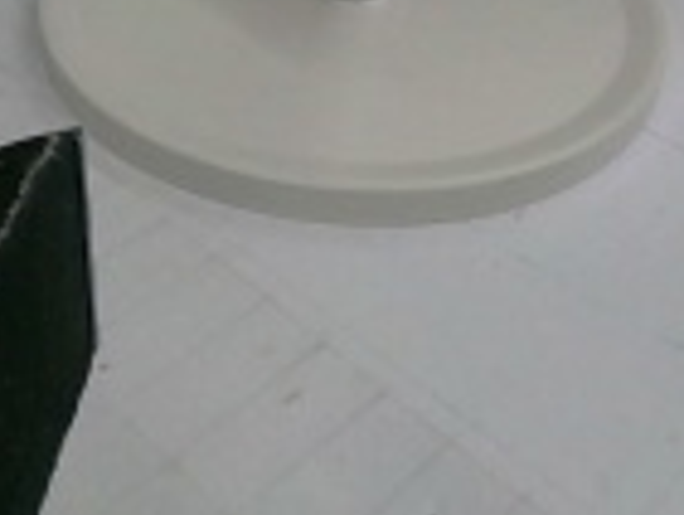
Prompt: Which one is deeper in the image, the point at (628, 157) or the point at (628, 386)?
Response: point at (628, 157)

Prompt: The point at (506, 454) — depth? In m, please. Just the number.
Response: 0.234

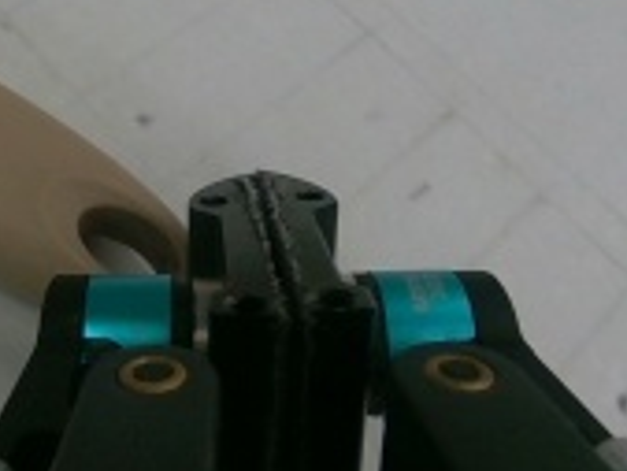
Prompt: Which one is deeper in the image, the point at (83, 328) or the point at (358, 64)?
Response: point at (358, 64)

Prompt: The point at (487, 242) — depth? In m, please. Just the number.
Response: 0.129

